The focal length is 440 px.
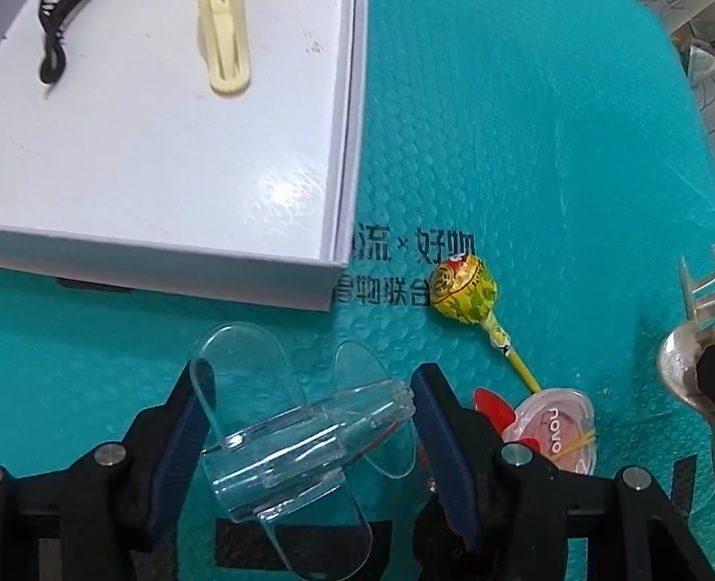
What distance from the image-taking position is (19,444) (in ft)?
0.44

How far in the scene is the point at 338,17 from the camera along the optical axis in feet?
0.66

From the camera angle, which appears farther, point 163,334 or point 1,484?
point 163,334

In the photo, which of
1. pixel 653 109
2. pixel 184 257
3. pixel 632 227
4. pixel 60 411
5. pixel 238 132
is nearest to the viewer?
pixel 184 257

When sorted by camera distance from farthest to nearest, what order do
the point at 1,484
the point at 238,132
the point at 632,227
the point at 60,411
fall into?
1. the point at 632,227
2. the point at 238,132
3. the point at 60,411
4. the point at 1,484

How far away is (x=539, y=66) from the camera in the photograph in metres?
0.22

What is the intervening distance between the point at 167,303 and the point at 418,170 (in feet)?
0.41

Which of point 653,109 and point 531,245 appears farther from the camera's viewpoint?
point 653,109

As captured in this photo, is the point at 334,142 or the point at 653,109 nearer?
the point at 334,142

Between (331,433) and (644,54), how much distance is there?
343mm

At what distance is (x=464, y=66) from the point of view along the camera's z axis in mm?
211

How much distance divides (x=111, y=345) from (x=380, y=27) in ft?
0.69

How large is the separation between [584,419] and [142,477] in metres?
0.18

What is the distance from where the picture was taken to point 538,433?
0.540 ft

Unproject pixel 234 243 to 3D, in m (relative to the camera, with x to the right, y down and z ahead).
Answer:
(-0.050, -0.019, 0.170)

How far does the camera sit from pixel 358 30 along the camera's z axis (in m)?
0.15

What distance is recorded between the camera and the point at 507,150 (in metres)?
0.20

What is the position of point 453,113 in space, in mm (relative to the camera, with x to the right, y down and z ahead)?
(50, -88, 203)

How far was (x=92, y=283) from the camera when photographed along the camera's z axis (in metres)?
0.15

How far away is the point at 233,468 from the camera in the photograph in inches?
3.83

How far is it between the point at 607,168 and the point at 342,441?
0.21 metres

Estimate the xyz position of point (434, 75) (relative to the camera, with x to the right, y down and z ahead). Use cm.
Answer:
(4.3, -11.1, 20.6)

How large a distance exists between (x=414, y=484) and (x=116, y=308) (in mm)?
140
